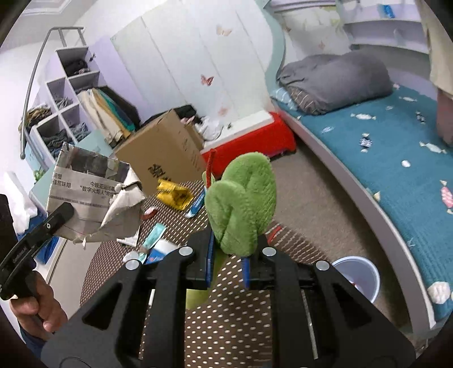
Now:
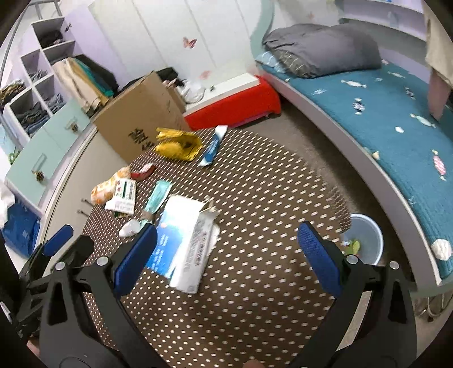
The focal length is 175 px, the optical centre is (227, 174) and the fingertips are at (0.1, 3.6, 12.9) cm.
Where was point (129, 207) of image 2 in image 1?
[133, 241]
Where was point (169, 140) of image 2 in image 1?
[166, 192]
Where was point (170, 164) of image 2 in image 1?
[168, 210]
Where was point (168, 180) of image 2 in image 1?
[164, 223]
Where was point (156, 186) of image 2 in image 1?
[154, 227]
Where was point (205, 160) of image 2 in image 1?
[191, 212]
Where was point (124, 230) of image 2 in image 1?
[126, 258]
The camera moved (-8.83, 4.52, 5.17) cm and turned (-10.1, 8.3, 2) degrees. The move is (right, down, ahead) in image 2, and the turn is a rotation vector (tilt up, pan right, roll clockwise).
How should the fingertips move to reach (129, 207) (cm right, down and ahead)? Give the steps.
Same point in image 1: (133, 241)
Lens distortion: too large to triangulate
Depth by eye ≈ 30.2 cm
Right of the camera ≈ -19.5 cm
Down from the camera ≈ 6.6 cm
From the fingertips = (right, down, depth) - fingertips = (-19.5, 6.6, 30.2) - (0.1, 3.6, 12.9) = (-19.6, 3.0, 17.3) cm
If I closed now, would that point be between the fingertips? no
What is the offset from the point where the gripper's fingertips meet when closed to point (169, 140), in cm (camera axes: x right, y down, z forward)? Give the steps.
Same point in image 1: (166, 192)
Lens distortion: small
With the camera's turn undone = (166, 192) rotated by (10.1, -8.3, -2) degrees = (136, 164)
Shift in x = 136 - 169 = -33 px
Pixels from centre = 136 - 227 = -91 px
Depth = (focal length * move right - pixels from centre * move ahead) / shift = (175 * (-8.83) - (-91) * 5.17) / (-33) = (-1545.25 - (-470.47)) / (-33) = -1074.78 / (-33) = 32.6 cm
Right of the camera ≈ -11.5 cm
Down from the camera ≈ -6.7 cm
From the fingertips = (right, down, depth) - fingertips = (-11.5, -6.7, 32.6) - (0.1, 3.6, 12.9) = (-11.6, -10.3, 19.7) cm
If I closed now, would that point be between the fingertips? no
